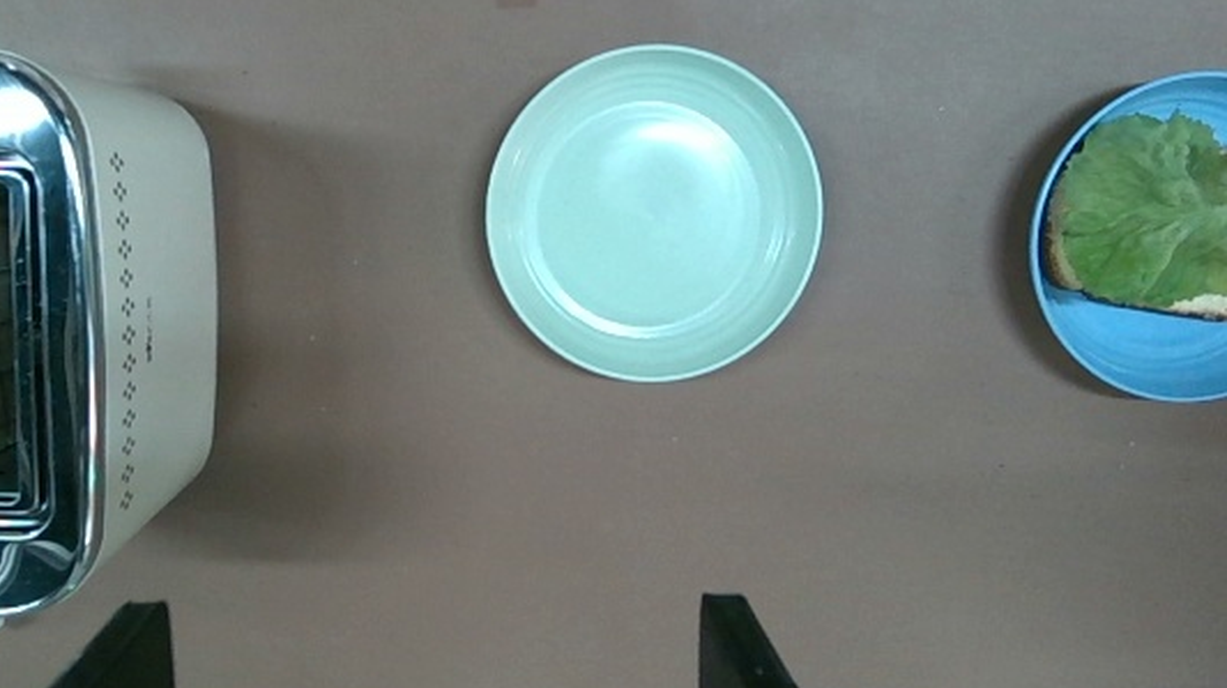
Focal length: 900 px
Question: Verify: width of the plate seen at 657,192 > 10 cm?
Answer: Yes.

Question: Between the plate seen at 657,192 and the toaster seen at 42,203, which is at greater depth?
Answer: The plate is further away.

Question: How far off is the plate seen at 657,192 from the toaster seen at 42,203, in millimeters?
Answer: Estimated: 335 mm.

